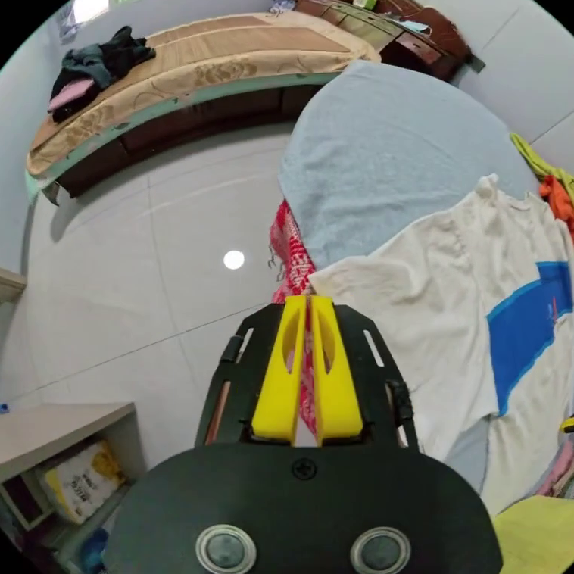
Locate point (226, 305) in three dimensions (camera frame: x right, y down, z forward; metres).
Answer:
(-0.296, 0.087, 1.010)

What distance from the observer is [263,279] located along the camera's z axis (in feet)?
3.469

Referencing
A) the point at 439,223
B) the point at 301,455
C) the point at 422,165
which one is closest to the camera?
the point at 301,455

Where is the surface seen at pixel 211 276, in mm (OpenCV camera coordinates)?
(-375, -57, 1032)

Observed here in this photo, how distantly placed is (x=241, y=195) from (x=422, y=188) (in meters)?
1.078

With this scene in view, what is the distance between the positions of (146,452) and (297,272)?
135.3cm

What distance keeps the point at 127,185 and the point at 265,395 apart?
1.618m

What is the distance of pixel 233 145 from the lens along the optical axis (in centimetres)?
121.7

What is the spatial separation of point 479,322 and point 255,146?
4.854ft

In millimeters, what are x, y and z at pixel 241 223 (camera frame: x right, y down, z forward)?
(-246, -342, 1108)

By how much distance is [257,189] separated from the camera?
116.0 centimetres

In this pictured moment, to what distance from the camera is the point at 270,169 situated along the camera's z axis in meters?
1.201

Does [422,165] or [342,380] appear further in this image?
[422,165]

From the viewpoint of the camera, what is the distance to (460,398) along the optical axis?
0.548ft

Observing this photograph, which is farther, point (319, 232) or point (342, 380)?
point (319, 232)

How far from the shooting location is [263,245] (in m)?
1.092

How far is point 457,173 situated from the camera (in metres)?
0.257

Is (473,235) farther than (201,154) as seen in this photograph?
No

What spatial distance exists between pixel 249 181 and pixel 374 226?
1.150 metres

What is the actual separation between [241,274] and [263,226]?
11.24 inches

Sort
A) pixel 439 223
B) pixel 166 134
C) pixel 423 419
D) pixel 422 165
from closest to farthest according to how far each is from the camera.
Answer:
pixel 423 419
pixel 439 223
pixel 422 165
pixel 166 134

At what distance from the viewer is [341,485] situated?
0.123 feet

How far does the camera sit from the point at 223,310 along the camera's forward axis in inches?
39.51
